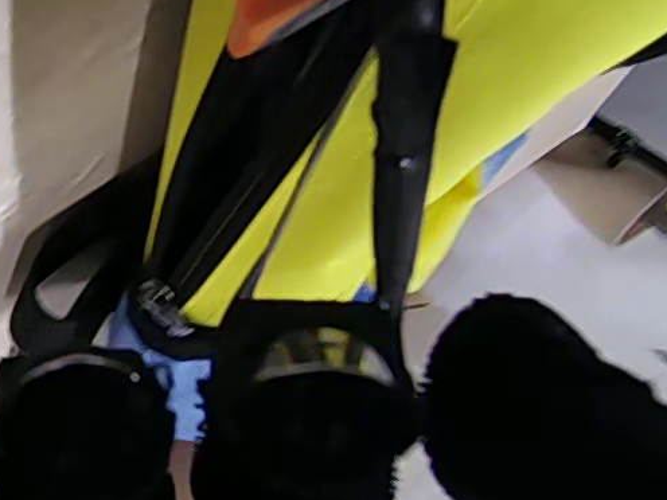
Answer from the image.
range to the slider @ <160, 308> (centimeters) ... 21.0
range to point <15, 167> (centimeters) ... 18.5
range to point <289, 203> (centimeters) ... 18.6
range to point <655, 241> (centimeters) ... 101.3
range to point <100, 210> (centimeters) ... 23.0
